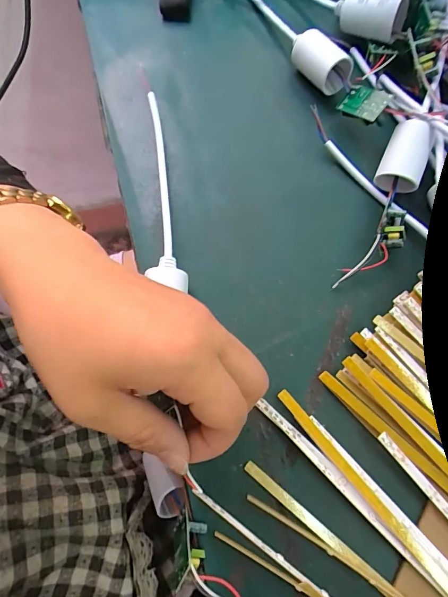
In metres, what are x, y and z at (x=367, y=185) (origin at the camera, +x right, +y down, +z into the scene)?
(0.103, -0.082, 0.273)

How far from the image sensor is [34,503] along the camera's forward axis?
239 millimetres

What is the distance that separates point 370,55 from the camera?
29.5 cm

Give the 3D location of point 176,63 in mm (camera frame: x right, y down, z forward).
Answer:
(-39, -192, 309)

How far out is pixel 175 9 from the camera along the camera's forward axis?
31.8 centimetres

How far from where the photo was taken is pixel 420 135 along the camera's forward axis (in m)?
0.258

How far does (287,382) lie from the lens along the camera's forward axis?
237 mm

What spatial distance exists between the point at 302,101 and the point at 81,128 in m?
0.649

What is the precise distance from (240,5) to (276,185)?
180mm

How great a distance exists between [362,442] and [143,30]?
14.48 inches

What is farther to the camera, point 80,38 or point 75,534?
point 80,38

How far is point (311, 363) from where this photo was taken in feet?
0.788

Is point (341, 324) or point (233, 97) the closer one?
point (341, 324)

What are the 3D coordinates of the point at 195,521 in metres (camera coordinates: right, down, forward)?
(-0.016, 0.126, 0.213)

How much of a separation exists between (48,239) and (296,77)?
244 millimetres

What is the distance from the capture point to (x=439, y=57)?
26.9 centimetres

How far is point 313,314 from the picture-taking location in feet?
0.817

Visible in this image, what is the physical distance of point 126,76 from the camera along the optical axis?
11.80 inches

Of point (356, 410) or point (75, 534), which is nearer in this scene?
point (356, 410)

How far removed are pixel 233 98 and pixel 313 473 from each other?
0.912 ft

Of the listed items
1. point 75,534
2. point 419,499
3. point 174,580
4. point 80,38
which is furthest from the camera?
point 80,38

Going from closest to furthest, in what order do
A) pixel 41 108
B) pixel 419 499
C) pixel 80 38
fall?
pixel 419 499 < pixel 80 38 < pixel 41 108

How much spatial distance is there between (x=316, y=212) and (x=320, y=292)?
6.2cm
